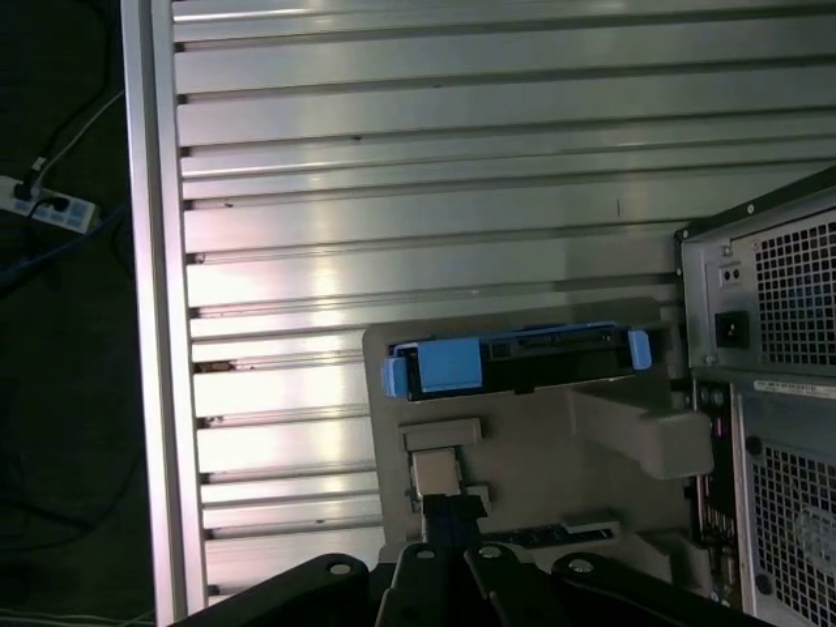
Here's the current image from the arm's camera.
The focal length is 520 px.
Q1. Let me know the depth of the disk at pixel (x=517, y=365). Tell me briefly.
A1. Estimated at 22.4 cm.

Q2. Estimate the actual length of the disk at pixel (x=517, y=365). Tell me briefly.
A2. Estimated 11.1 cm.

Q3. Test: the disk at pixel (x=517, y=365) width greater than 1 cm? Return a boolean.
A3. True

